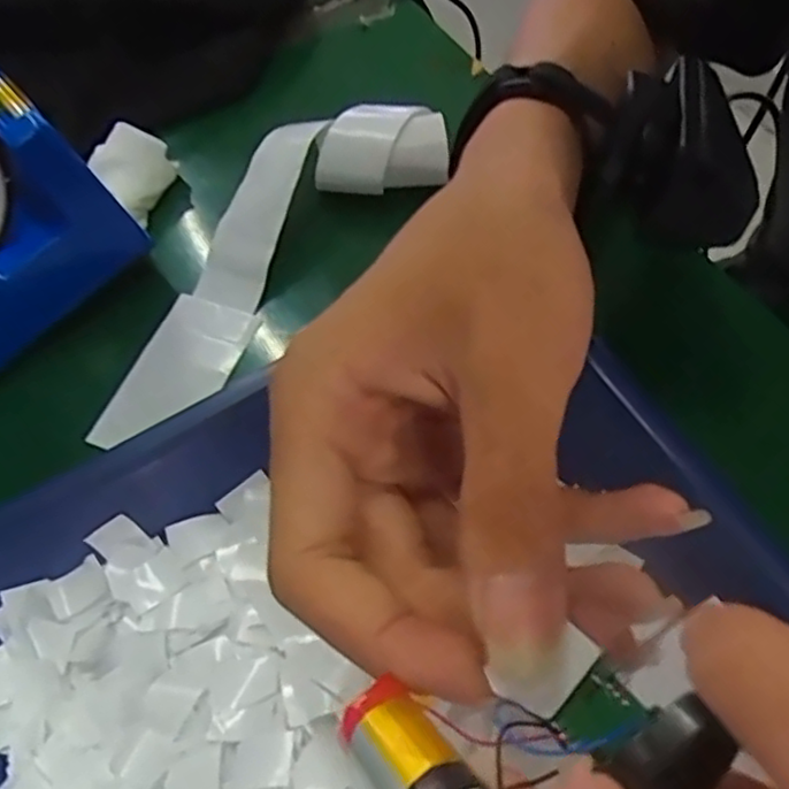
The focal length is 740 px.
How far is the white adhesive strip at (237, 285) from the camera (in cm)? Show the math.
Endpoints: (85, 439), (439, 113)
Physical size ~ 20.5 cm
Apparent size = sqrt((439 - 85)**2 + (439 - 113)**2) = 481 px
Distance from the camera = focal length * physical size / apparent size = 740 * 20.5 / 481 = 31.5 cm
